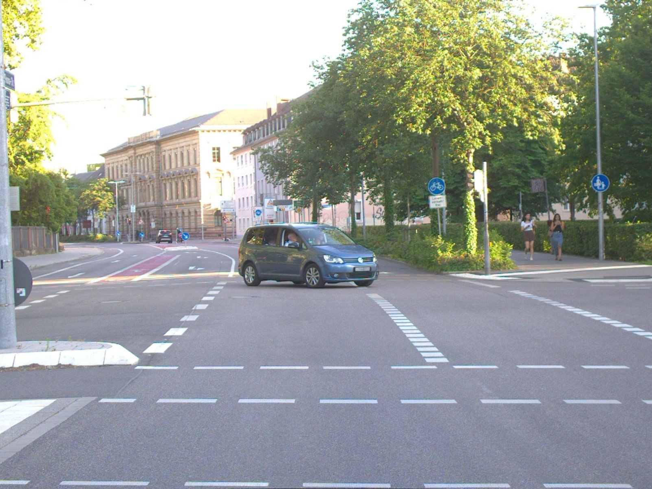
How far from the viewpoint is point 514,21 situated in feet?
138

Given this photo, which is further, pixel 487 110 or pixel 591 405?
pixel 487 110

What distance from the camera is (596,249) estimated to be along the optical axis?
2060 inches

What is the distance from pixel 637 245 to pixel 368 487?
39.3 m

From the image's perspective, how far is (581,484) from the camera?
8322 mm

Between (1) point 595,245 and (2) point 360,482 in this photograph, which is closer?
(2) point 360,482

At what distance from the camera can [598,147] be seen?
5267 cm

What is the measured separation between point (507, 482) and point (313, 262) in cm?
2608

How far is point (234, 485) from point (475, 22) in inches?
1334

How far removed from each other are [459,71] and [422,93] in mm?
1306

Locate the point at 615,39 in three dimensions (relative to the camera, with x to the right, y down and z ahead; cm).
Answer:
(1138, -797, 5477)

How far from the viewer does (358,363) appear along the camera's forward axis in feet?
51.8

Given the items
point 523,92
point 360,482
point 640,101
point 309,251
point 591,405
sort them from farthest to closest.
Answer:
point 640,101, point 523,92, point 309,251, point 591,405, point 360,482

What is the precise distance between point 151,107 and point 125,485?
34144mm

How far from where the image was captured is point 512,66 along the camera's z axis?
4120 cm

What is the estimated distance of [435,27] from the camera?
4375 centimetres

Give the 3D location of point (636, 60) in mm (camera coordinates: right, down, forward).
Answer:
(10801, -6349, 48582)

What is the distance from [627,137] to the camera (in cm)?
4720

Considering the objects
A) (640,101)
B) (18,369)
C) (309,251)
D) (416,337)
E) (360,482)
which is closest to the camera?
(360,482)

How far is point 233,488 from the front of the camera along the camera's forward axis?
8.15 metres

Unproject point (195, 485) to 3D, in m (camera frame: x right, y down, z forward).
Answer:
(-0.77, 1.42, 8.27)

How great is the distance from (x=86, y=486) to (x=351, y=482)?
1.57 metres

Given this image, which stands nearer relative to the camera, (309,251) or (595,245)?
(309,251)
